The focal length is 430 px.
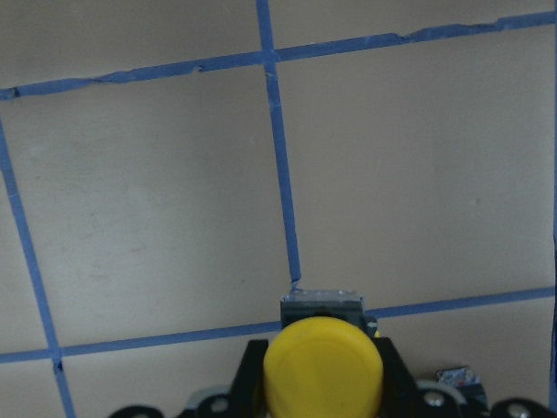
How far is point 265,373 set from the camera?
0.469ft

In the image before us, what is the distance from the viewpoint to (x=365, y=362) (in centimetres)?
14.0

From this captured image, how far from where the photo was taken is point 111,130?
0.37m

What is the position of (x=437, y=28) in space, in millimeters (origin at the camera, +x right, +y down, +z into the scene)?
(129, -147, 345)

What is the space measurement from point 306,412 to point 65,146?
1.072ft

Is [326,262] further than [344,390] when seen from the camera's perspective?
Yes

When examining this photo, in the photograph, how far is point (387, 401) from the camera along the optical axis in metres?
0.13

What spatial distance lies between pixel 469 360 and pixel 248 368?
1.168 feet

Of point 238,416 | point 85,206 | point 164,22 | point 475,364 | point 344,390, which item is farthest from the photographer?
point 475,364

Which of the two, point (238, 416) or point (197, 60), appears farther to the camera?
point (197, 60)

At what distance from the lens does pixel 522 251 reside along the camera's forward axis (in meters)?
0.39

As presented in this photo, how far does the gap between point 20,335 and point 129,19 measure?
31.2cm

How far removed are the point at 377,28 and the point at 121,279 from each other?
31.6cm

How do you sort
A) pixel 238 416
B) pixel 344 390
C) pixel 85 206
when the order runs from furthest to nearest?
pixel 85 206, pixel 344 390, pixel 238 416

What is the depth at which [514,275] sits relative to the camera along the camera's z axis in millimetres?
393

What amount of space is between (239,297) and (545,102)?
0.32m

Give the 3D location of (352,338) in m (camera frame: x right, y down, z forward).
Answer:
(0.025, 0.044, 0.144)

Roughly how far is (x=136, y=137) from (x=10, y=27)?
131 mm

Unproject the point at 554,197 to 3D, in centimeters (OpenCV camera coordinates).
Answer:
(24.7, -1.0, 37.6)

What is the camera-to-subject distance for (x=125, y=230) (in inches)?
15.31

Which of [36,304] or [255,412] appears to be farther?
[36,304]

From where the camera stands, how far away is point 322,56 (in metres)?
0.35

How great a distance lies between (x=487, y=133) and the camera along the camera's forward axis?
1.194 feet
